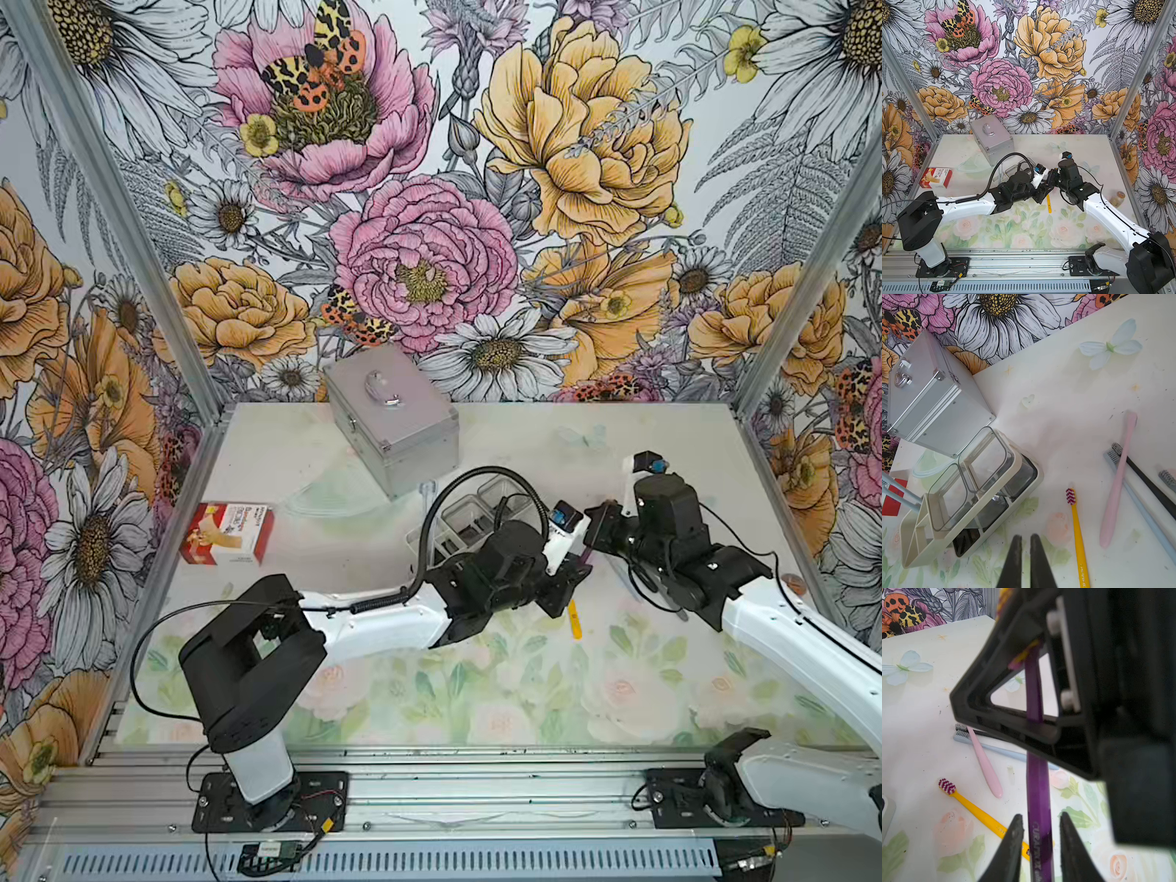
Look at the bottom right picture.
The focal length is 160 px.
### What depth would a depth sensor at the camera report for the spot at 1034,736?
60 mm.

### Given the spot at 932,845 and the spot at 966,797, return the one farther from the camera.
The spot at 966,797.

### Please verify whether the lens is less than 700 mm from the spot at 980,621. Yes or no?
Yes.

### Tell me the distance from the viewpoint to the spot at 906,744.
276 mm.

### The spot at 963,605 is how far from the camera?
533 mm.

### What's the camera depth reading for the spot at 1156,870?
226 mm.

